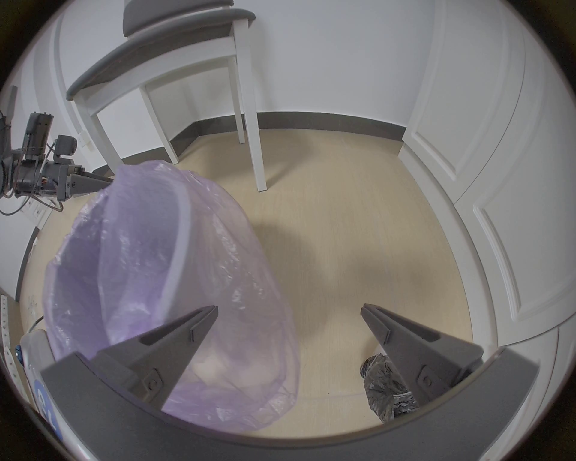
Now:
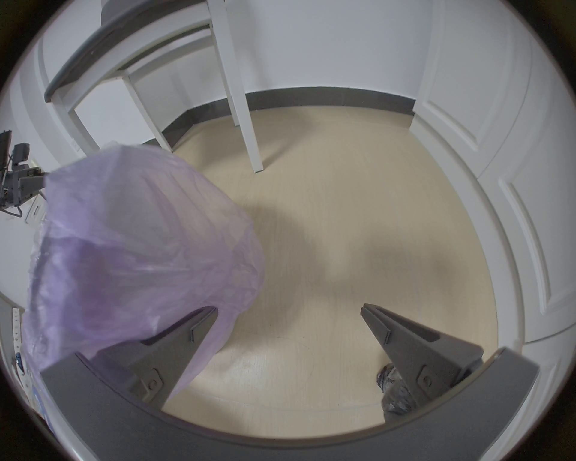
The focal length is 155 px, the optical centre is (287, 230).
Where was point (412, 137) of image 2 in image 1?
[399, 163]
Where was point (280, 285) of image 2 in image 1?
[280, 291]
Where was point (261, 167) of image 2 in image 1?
[265, 187]
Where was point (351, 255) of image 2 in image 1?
[340, 268]
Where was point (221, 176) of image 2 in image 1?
[227, 191]
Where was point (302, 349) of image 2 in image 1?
[298, 345]
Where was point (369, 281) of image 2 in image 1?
[354, 290]
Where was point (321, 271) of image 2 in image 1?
[314, 281]
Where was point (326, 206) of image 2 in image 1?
[320, 226]
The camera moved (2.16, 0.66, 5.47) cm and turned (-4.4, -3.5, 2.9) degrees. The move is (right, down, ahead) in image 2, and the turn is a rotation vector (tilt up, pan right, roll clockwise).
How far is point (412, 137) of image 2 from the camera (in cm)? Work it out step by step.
Match in image 1: (399, 163)
Lens distortion: too large to triangulate
Depth: about 45.1 cm
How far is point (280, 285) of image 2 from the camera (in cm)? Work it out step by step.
Match in image 1: (280, 291)
Lens distortion: small
Corrected for the turn = (280, 291) rotated by (4.4, 3.5, -2.9) degrees = (292, 278)
Shift in x = 292 - 280 = 12 px
Pixels from centre = 292 - 287 = 5 px
Depth = (focal length * move right - pixels from centre * move ahead) / shift = (155 * 2.16 - 5 * 5.47) / 12 = (334.8 - 27.35) / 12 = 307.45 / 12 = 25.6 cm
